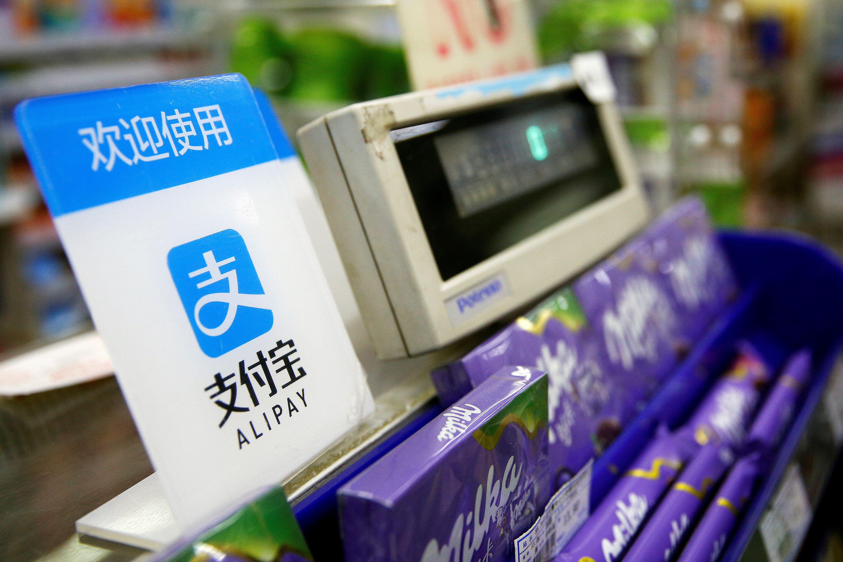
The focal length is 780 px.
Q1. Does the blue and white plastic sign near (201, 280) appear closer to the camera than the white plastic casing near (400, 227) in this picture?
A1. Yes

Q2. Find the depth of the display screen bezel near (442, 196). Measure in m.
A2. I'd estimate 0.470 m.

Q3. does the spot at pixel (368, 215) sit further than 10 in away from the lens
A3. Yes

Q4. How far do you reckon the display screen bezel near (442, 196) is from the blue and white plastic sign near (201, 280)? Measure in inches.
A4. The distance is about 6.5 in.

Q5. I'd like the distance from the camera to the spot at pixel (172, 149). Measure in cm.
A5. 37.1 cm or so.

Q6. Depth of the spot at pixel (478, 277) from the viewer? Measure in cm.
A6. I'd say 47.2 cm.

